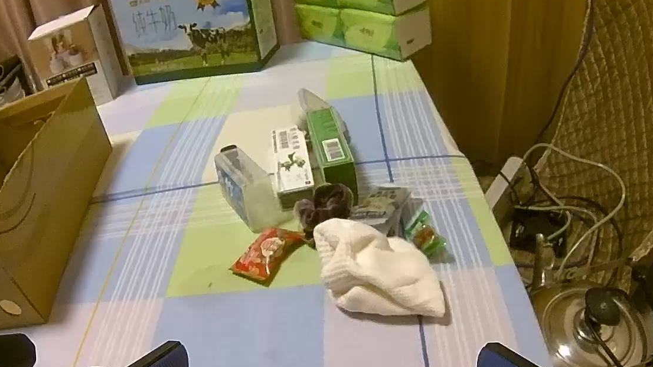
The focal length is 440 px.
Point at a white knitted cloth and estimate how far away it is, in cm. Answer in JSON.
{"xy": [371, 272], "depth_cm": 32.0}
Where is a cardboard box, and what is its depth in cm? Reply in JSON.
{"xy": [194, 19], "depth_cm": 68.7}
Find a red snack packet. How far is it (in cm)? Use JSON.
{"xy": [260, 261], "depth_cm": 39.4}
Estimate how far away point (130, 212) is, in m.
0.498
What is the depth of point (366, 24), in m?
0.705
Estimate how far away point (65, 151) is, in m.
0.463
